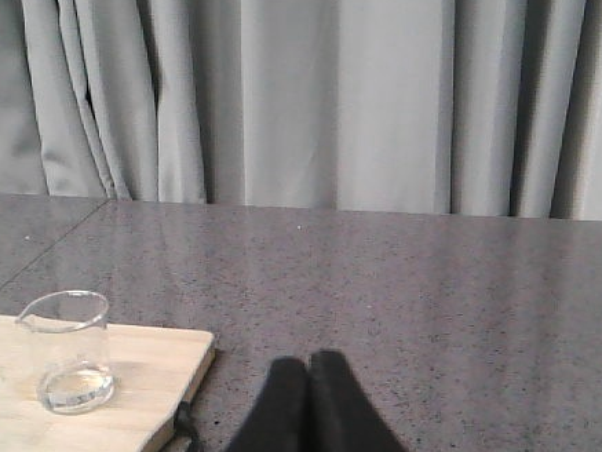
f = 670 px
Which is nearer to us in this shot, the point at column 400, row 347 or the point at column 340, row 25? The point at column 400, row 347, I think.
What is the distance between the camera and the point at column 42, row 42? It's 0.772 metres away.
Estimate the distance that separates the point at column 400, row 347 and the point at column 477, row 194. The distance is about 0.328 metres.
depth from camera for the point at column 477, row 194 Estimated at 0.785 metres.
